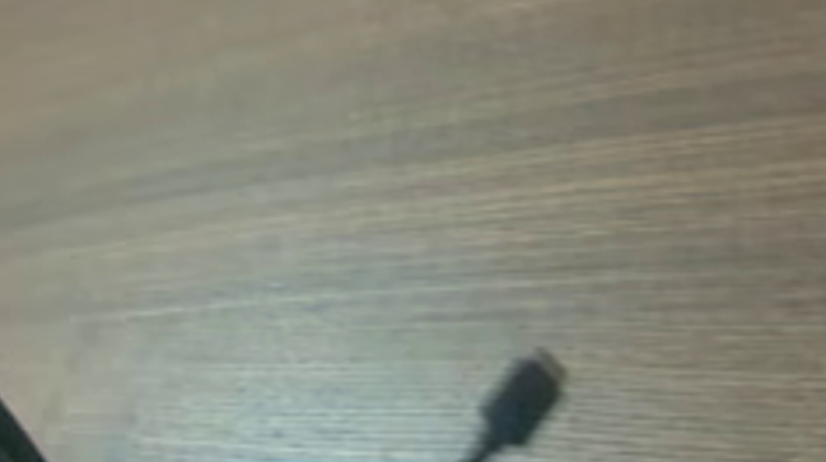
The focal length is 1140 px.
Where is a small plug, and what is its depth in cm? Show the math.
Location: (516, 407)
Opposite edges: (490, 445), (553, 361)
Span in pixels = √((553 - 490)² + (445 - 361)²) = 105 px
Physical span ≈ 2.5 cm
Depth = focal length × physical span / span in pixels = 1140 × 2.5 / 105 = 27.1 cm
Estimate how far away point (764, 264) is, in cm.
25.4
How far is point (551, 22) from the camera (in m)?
0.338
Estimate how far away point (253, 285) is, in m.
0.349
